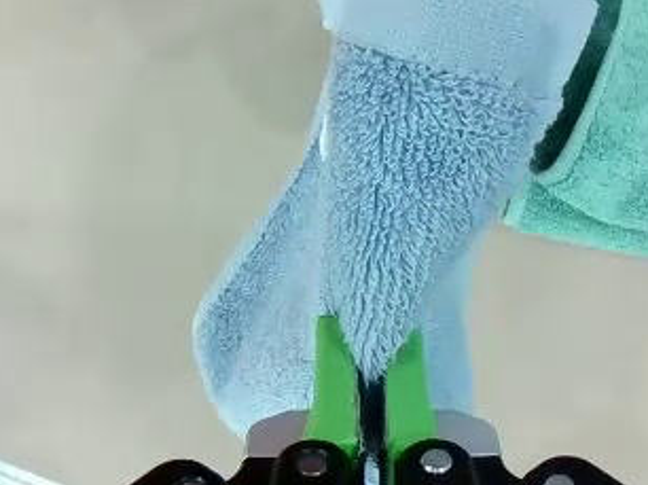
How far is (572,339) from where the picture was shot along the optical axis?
1.374 ft

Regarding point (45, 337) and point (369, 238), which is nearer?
point (369, 238)

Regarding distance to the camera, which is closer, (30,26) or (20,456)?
(30,26)

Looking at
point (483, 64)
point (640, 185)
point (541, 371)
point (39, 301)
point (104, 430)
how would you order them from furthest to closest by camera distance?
point (104, 430) > point (39, 301) > point (541, 371) > point (640, 185) > point (483, 64)

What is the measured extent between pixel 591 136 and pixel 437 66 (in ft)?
0.718

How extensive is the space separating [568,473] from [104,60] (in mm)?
345

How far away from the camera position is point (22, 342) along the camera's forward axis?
505mm

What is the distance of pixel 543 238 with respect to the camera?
0.390 meters

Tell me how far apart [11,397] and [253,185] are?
0.925 feet

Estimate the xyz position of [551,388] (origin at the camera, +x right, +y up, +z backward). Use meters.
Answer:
(0.135, -0.089, -0.439)

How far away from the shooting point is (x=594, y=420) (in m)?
0.447

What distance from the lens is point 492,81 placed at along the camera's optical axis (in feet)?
0.396

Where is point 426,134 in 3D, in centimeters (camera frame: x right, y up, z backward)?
(1.7, 1.8, -12.5)

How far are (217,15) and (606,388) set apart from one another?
30.6 cm

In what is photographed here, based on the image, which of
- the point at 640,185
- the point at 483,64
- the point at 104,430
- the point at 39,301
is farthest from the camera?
the point at 104,430

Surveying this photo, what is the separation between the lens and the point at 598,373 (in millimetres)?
428

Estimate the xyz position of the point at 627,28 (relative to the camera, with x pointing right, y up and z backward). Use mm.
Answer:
(130, 90, -300)

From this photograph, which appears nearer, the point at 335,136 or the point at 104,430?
the point at 335,136

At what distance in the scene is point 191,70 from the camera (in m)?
0.379

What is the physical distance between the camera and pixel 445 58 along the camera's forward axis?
0.121m

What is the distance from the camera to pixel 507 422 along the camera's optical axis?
459 mm

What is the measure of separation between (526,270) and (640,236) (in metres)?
0.067
